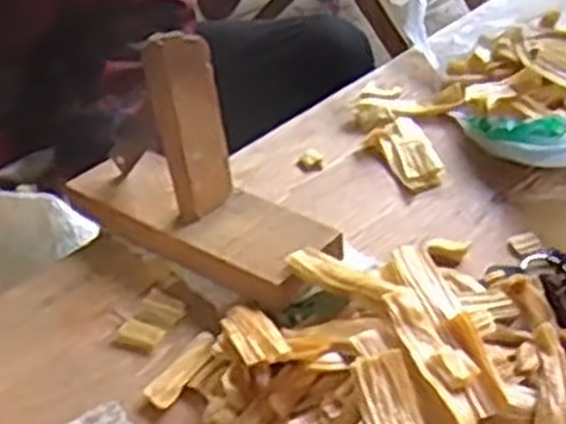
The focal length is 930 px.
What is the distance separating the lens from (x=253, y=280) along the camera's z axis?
51.4 cm

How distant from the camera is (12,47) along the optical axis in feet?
2.460

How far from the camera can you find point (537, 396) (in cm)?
43.8

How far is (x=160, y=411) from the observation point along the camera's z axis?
18.56 inches

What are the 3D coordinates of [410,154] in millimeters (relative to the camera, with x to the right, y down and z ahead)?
(88, -40, 634)

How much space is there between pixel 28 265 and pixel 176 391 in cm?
22.2

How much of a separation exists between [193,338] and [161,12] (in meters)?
0.384

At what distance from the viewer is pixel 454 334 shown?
44.7cm

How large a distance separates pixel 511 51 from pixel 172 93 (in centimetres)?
30.4

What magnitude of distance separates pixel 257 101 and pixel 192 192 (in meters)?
0.357

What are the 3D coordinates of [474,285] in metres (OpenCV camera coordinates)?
(0.108, 0.041, 0.513)

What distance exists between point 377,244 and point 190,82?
155mm

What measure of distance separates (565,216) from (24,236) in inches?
14.43

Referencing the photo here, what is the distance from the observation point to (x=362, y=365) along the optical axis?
1.378 feet

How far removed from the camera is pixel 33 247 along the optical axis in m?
0.652

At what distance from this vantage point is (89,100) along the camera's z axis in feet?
2.654

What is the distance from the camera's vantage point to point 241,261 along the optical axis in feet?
1.694

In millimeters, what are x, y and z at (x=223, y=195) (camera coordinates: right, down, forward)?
(-34, -9, 561)
